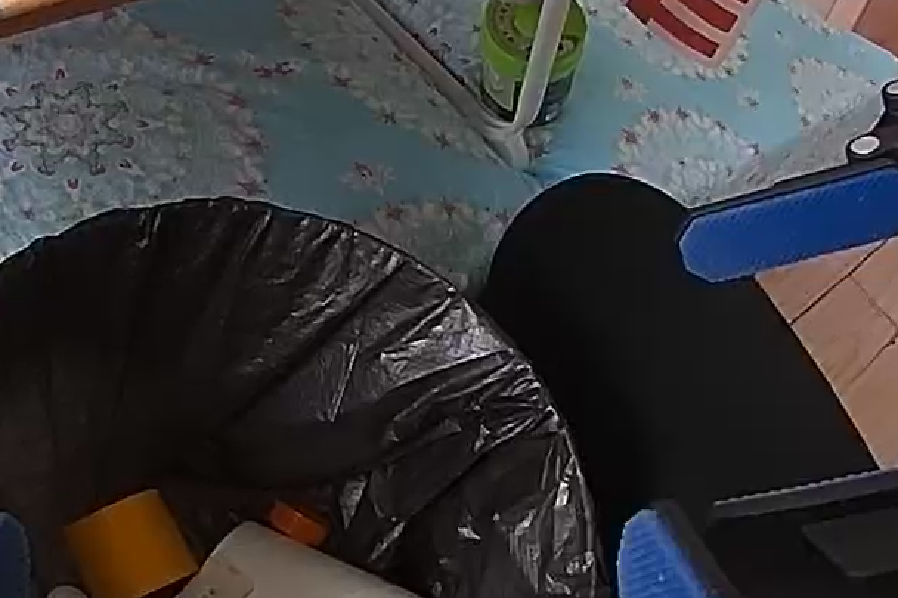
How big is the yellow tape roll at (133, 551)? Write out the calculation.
Actual size ≈ 4.2 cm
Edge pixels: (106, 506), (151, 596)
Size in the image = √((151 − 106)² + (596 − 506)²) = 101 px
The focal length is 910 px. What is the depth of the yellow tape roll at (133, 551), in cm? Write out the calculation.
Depth = focal length × actual size ÷ size in the image = 910 × 4.2 ÷ 101 = 37.8 cm
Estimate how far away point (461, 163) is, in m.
0.59
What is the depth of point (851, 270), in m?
1.34
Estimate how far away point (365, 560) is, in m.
0.39
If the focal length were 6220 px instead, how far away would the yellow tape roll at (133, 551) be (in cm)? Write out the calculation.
Depth = focal length × actual size ÷ size in the image = 6220 × 4.2 ÷ 101 = 258.7 cm
